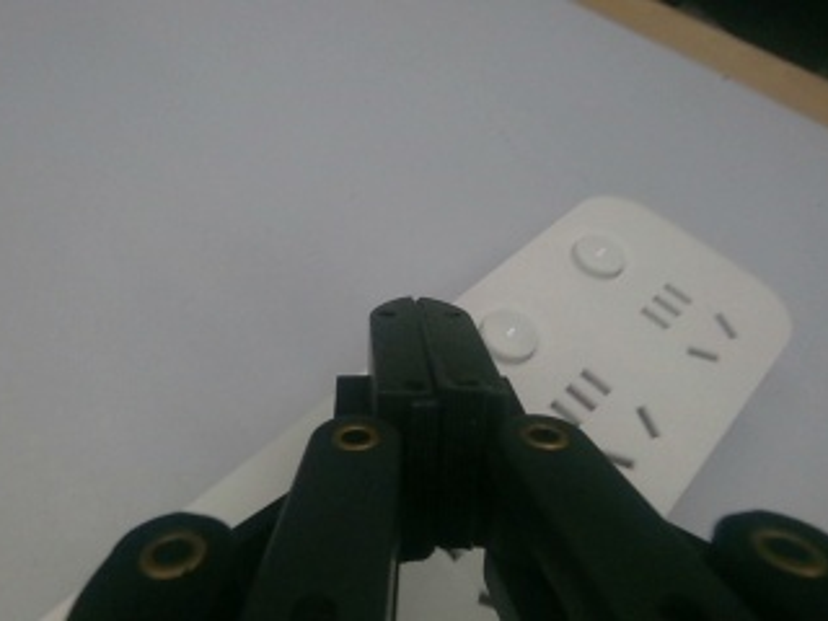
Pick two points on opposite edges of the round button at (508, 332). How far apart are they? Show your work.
Physical size ~ 1.5 cm
Opposite edges: (498, 310), (523, 361)
Size in the image = sqrt((523 - 498)**2 + (361 - 310)**2) = 57 px
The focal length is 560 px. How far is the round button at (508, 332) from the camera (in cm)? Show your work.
Distance = focal length * physical size / size in the image = 560 * 1.5 / 57 = 14.7 cm
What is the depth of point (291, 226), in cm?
20.1
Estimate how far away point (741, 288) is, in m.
0.158
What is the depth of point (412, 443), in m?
0.072
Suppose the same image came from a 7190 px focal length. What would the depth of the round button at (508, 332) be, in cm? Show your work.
Distance = focal length * physical size / size in the image = 7190 * 1.5 / 57 = 189.2 cm
